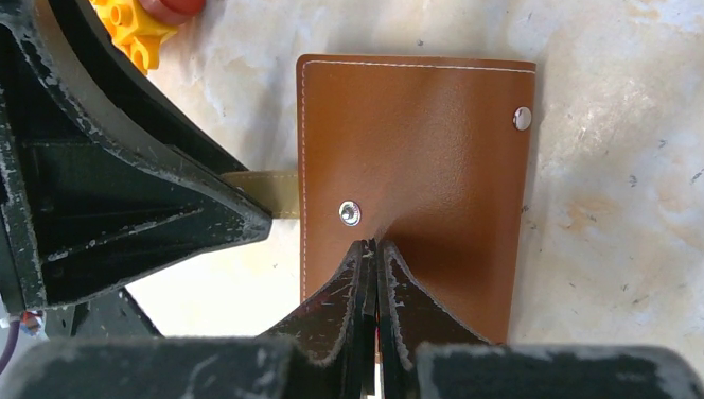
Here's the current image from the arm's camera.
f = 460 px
Prompt: Need depth of the point at (52, 101) from the camera. (Unit: m) Format: JSON
Response: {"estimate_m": 0.114}

Prompt: What's the z-distance of the point at (587, 382) from the camera in m? Format: JSON
Response: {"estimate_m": 0.031}

Prompt: How far is the point at (34, 241) from where the picture was taken in m? Format: JSON
Response: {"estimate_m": 0.134}

Prompt: Length of the straight line joining the point at (216, 279) and the point at (544, 186) in m? Format: JSON
Response: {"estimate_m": 0.178}

Prompt: How much extra distance from the camera does the point at (216, 279) have compared with the point at (456, 336) in m? Format: JSON
Response: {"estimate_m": 0.172}

Prompt: Tell me the distance between the camera and the point at (285, 247). (Unit: m) Format: JSON
Response: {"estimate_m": 0.210}

